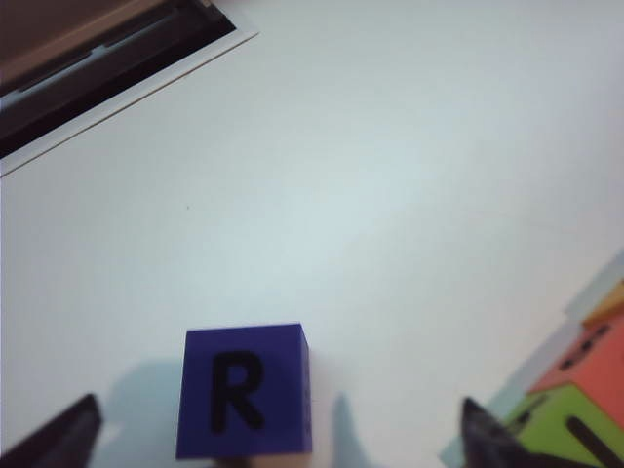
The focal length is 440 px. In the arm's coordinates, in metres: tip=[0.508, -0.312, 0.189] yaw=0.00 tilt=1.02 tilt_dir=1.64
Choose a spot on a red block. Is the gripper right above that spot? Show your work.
Red block: pixel (592, 365)
Spot straight below the gripper: (328, 454)
Error right in the picture ≈ 0.107 m
Error up in the picture ≈ 0.030 m
Picture right, in the arm's axes = (cos(yaw), sin(yaw)) = (cos(0.00), sin(0.00)) = (1.000, 0.000)
Picture up, in the arm's axes = (-sin(yaw), cos(yaw)) = (0.000, 1.000)
Move = error right · picture right + error up · picture up = 0.107 · (1.000, 0.000) + 0.030 · (0.000, 1.000) = (0.107, 0.030) m
New position = tip + move = (0.508, -0.312) + (0.107, 0.030) = (0.615, -0.282) m
Distance to move = √(0.107² + 0.030²) = 0.111 m
Lined up (within 0.02 m)? 0.111 ≥ 0.02, so no
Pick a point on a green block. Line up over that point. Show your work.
Green block: pixel (538, 421)
Spot straight below the gripper: (328, 454)
Error right in the picture ≈ 0.082 m
Error up in the picture ≈ 0.009 m
Picture right, in the arm's axes = (cos(yaw), sin(yaw)) = (cos(0.00), sin(0.00)) = (1.000, 0.000)
Picture up, in the arm's axes = (-sin(yaw), cos(yaw)) = (0.000, 1.000)
Move = error right · picture right + error up · picture up = 0.082 · (1.000, 0.000) + 0.009 · (0.000, 1.000) = (0.082, 0.009) m
New position = tip + move = (0.508, -0.312) + (0.082, 0.009) = (0.590, -0.303) m
Distance to move = √(0.082² + 0.009²) = 0.082 m
Lined up already (within 0.02 m)? 0.082 ≥ 0.02, so no
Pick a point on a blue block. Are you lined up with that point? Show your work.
Blue block: pixel (246, 375)
Spot straight below the gripper: (328, 454)
Error right in the picture ≈ -0.029 m
Error up in the picture ≈ 0.024 m
Picture right, in the arm's axes = (cos(yaw), sin(yaw)) = (cos(0.00), sin(0.00)) = (1.000, 0.000)
Picture up, in the arm's axes = (-sin(yaw), cos(yaw)) = (0.000, 1.000)
Move = error right · picture right + error up · picture up = -0.029 · (1.000, 0.000) + 0.024 · (0.000, 1.000) = (-0.029, 0.024) m
New position = tip + move = (0.508, -0.312) + (-0.029, 0.024) = (0.479, -0.288) m
Distance to move = √((-0.029)² + 0.024²) = 0.038 m
Lined up (within 0.02 m)? 0.038 ≥ 0.02, so no
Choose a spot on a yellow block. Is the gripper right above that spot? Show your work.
Yellow block: pixel (599, 312)
Spot straight below the gripper: (328, 454)
Error right in the picture ≈ 0.134 m
Error up in the picture ≈ 0.065 m
Picture right, in the arm's axes = (cos(yaw), sin(yaw)) = (cos(0.00), sin(0.00)) = (1.000, 0.000)
Picture up, in the arm's axes = (-sin(yaw), cos(yaw)) = (0.000, 1.000)
Move = error right · picture right + error up · picture up = 0.134 · (1.000, 0.000) + 0.065 · (0.000, 1.000) = (0.134, 0.065) m
New position = tip + move = (0.508, -0.312) + (0.134, 0.065) = (0.642, -0.247) m
Distance to move = √(0.134² + 0.065²) = 0.149 m
Lined up (within 0.02 m)? 0.149 ≥ 0.02, so no
